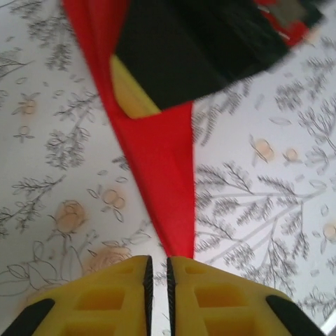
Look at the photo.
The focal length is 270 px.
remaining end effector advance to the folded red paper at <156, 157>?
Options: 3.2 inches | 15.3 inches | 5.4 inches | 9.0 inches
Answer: 3.2 inches
